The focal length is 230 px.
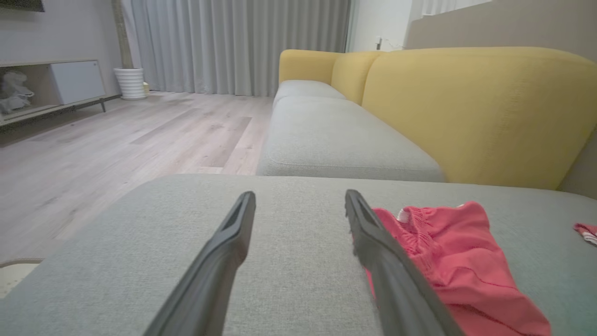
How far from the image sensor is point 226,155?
4.823ft

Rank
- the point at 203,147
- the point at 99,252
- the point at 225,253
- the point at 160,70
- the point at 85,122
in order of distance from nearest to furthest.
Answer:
the point at 225,253 → the point at 99,252 → the point at 203,147 → the point at 85,122 → the point at 160,70

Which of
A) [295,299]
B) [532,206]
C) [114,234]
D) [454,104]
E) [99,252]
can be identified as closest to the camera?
[295,299]

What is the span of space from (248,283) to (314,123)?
0.708 meters

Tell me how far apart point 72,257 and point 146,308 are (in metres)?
0.147

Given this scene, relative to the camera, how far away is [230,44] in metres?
3.300

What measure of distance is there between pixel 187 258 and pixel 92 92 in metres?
2.655

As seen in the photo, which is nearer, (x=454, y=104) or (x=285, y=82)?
(x=454, y=104)

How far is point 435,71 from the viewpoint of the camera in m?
0.823

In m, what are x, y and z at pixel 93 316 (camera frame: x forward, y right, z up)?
(0.204, -0.194, -0.131)

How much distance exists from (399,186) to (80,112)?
305.8 cm

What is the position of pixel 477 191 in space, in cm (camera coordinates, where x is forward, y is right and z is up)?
(46.6, 37.4, -2.7)

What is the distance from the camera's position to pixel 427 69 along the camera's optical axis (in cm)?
86.7

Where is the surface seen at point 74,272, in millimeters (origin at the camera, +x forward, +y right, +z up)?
(247, -256, -108)

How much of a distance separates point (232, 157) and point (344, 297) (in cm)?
132.8

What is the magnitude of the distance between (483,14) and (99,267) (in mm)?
1524

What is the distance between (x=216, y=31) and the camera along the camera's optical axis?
320.8cm

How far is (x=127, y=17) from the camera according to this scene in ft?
9.451

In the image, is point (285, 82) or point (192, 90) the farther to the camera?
point (192, 90)

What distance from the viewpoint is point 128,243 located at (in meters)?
0.289

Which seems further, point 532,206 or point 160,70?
point 160,70

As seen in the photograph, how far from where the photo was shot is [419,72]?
35.96 inches

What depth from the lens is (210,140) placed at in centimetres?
170.8
